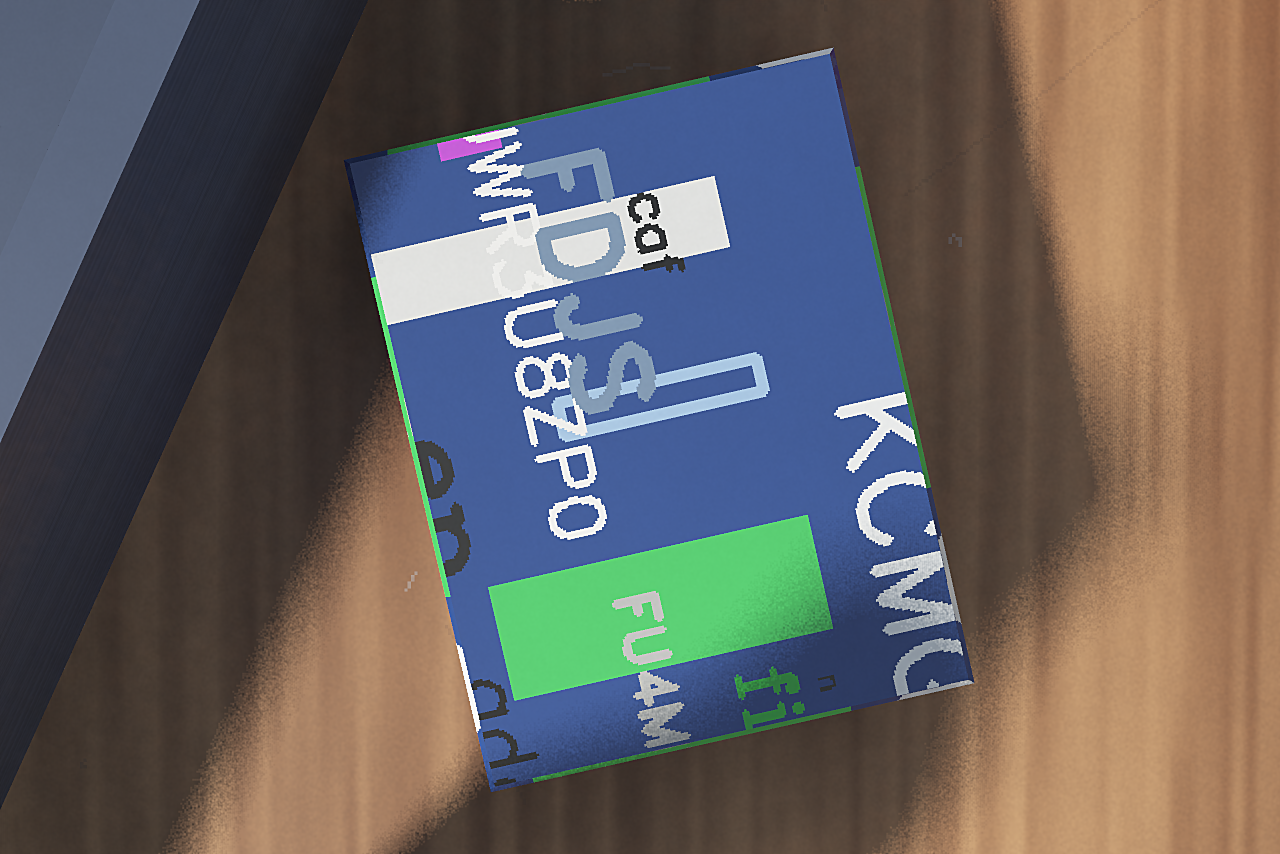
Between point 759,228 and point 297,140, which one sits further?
point 297,140

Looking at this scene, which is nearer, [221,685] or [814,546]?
[814,546]

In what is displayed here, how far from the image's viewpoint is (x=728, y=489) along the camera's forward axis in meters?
0.24

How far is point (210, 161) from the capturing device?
0.23m

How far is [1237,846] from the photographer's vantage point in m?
0.27

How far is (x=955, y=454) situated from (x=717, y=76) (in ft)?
0.23

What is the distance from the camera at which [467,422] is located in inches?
9.59

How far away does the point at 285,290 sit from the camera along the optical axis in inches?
10.63

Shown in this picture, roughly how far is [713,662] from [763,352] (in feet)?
0.14

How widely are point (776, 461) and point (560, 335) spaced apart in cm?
3.4

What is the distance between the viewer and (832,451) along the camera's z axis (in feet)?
0.80

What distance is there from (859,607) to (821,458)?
21mm

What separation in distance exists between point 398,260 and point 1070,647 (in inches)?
4.60

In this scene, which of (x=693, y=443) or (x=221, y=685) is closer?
(x=693, y=443)

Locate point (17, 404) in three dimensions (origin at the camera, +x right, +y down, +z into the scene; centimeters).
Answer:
(-6.8, -0.2, 19.6)

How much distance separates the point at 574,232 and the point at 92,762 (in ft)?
0.37

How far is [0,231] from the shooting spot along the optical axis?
26.7cm

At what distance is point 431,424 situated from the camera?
0.799ft

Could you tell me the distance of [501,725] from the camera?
24.5cm

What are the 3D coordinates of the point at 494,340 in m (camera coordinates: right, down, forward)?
(-0.020, -0.012, 0.243)

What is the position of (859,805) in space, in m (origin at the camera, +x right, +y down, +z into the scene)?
(0.033, 0.058, 0.273)
